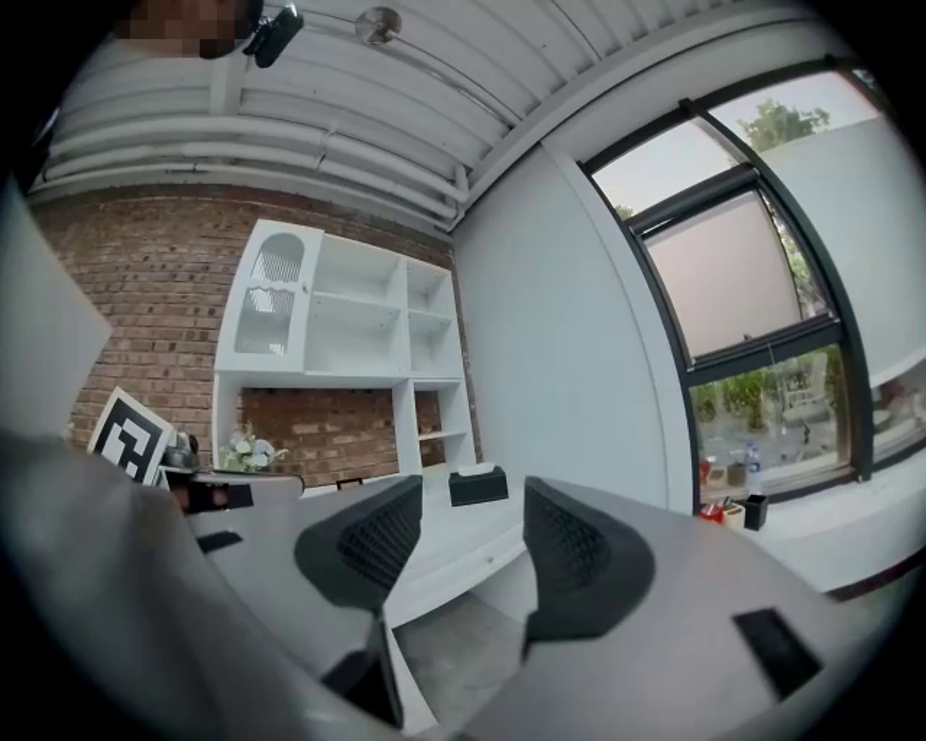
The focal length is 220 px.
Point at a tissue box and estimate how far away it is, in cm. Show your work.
Location: (481, 489)
Edges: (448, 488), (506, 479)
Size in pixels = sqrt((506 - 448)**2 + (488 - 479)**2) = 59 px
True size ~ 20.0 cm
Distance = focal length * true size / size in pixels = 220 * 20.0 / 59 = 74.6 cm
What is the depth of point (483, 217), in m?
1.504
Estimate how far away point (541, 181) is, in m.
1.097
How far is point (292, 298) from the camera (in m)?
0.658
